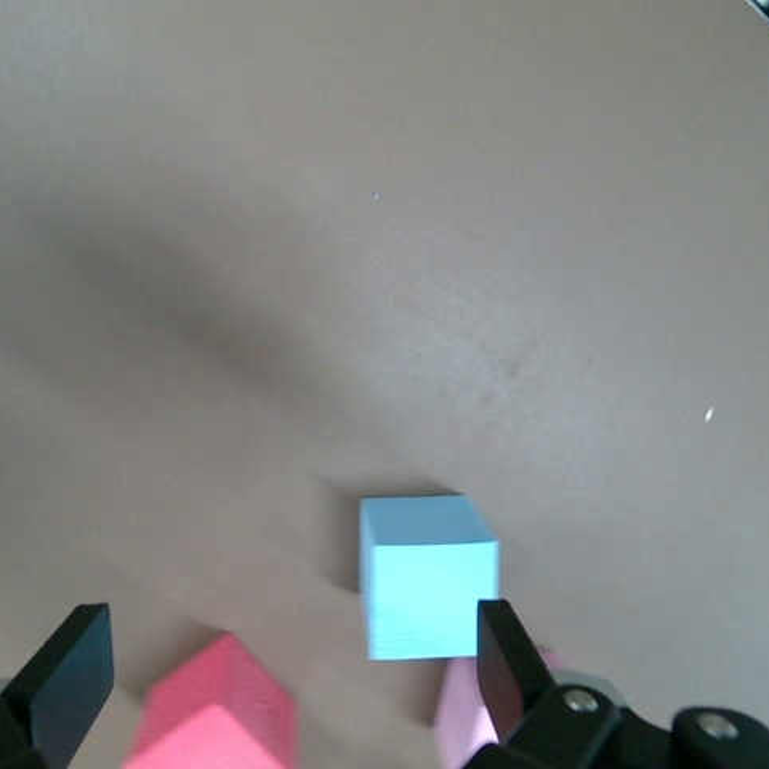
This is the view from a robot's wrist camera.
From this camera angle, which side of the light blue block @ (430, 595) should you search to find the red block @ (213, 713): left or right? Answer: left
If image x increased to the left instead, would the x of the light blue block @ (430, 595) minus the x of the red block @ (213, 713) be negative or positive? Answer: negative
